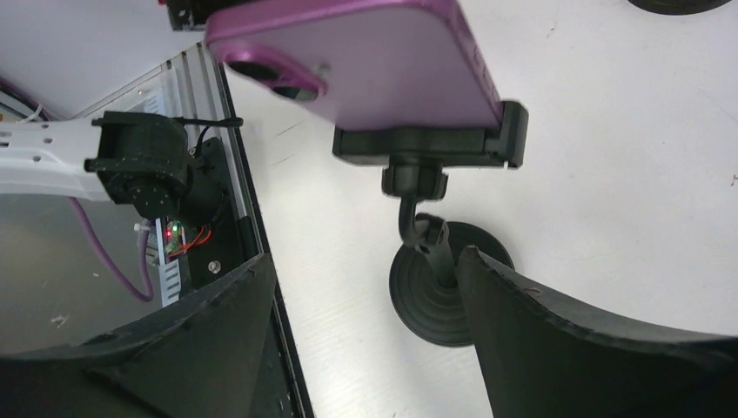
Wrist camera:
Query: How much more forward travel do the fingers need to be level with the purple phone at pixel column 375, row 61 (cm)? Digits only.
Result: 2.0
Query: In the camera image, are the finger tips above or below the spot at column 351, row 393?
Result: above
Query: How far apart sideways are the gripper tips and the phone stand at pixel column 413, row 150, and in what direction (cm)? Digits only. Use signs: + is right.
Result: 1.9
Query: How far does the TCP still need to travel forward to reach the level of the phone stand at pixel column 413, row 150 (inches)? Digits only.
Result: 1.4
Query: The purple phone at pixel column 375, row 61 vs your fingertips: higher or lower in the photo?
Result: higher
